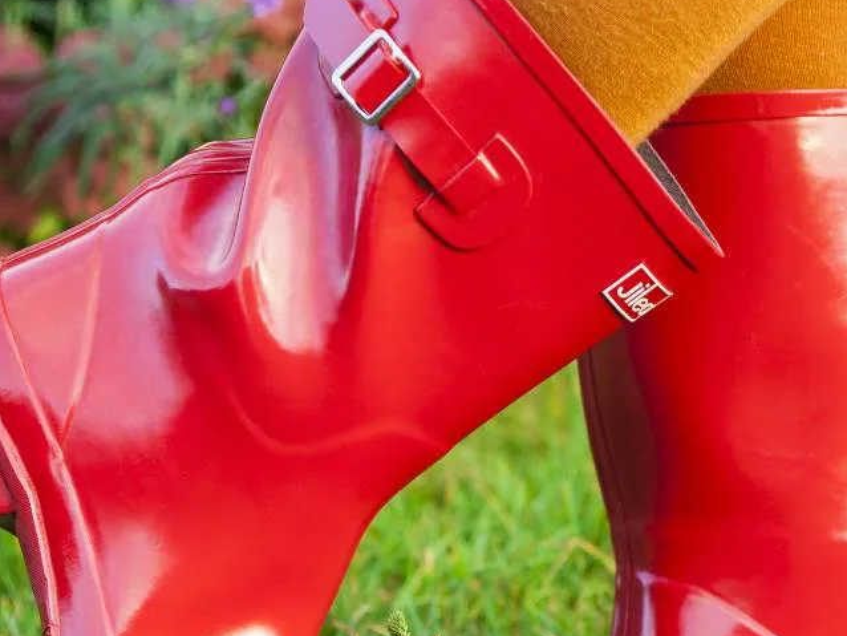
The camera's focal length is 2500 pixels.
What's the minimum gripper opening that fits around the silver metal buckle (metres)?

0.029

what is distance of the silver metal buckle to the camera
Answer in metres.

0.995

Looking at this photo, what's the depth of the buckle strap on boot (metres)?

0.998

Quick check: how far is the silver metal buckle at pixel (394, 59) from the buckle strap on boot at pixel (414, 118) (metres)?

0.025

